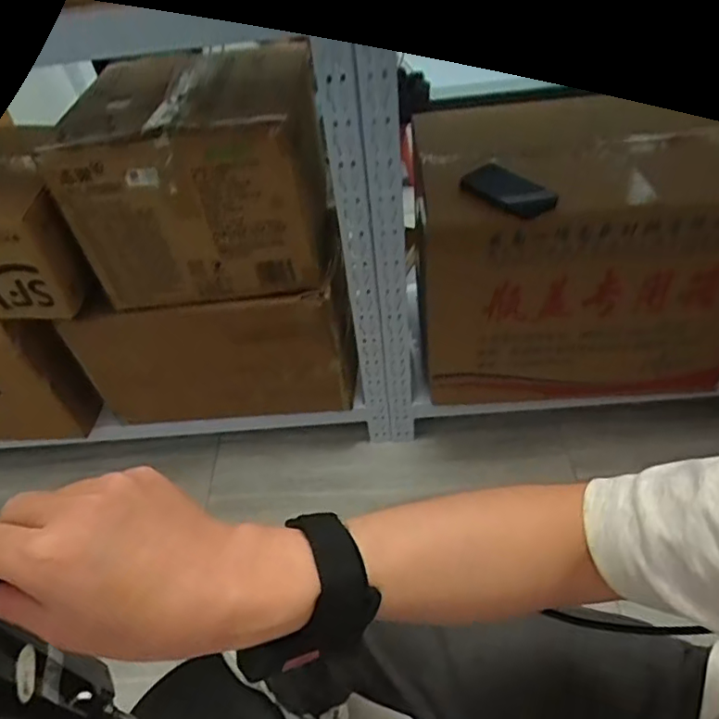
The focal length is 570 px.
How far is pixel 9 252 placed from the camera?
2.818ft

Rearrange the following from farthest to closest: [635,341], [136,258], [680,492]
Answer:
[635,341], [136,258], [680,492]

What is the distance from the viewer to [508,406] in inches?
47.60

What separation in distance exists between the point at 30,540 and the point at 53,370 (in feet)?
3.25

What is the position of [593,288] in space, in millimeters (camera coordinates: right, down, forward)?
(374, -113, 909)

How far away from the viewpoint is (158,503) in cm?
27.0

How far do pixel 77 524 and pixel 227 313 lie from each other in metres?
0.79

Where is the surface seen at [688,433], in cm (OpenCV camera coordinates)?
(71.1, 15.9, 122.8)

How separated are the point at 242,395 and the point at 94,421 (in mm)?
333

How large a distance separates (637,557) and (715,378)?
3.397 ft

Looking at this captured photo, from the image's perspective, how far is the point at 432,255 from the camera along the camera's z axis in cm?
95.1

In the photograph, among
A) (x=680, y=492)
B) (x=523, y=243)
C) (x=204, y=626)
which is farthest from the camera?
(x=523, y=243)

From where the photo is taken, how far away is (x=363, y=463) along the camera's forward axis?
1223 mm

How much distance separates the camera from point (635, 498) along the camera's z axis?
1.052 feet

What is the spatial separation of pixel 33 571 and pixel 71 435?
1.13 metres

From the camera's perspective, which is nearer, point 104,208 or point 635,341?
point 104,208

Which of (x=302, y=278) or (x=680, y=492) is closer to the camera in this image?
(x=680, y=492)

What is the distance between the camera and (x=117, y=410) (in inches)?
47.74

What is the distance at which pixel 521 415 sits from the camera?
124.0 cm

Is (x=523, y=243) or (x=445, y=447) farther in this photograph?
(x=445, y=447)

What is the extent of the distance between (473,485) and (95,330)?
0.83m

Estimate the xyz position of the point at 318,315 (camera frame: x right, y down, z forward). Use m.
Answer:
(-0.071, -0.075, 0.974)

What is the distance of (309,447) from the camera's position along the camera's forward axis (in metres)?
1.28
